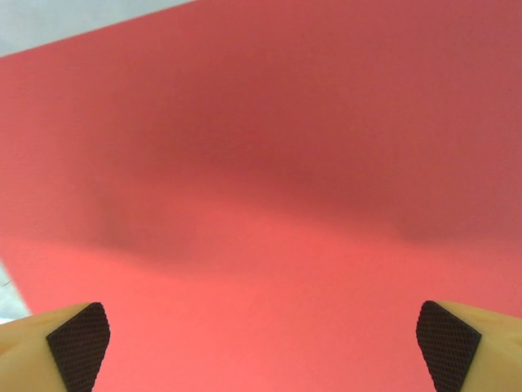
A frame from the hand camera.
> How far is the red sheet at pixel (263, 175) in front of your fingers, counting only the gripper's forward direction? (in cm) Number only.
3.1
